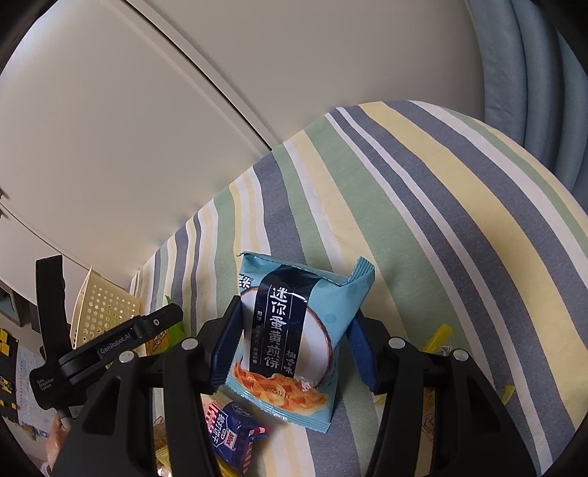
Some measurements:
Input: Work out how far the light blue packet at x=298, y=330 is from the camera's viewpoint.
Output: ~0.10 metres
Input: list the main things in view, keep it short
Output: gripper, snack packets, striped fabric, curtain, beige basket
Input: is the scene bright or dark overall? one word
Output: bright
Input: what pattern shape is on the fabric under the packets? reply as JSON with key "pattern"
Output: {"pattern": "stripes"}
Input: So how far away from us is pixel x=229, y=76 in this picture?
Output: ~0.20 metres
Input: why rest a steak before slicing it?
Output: so it keeps its juices
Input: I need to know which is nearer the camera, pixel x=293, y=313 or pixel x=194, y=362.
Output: pixel x=194, y=362
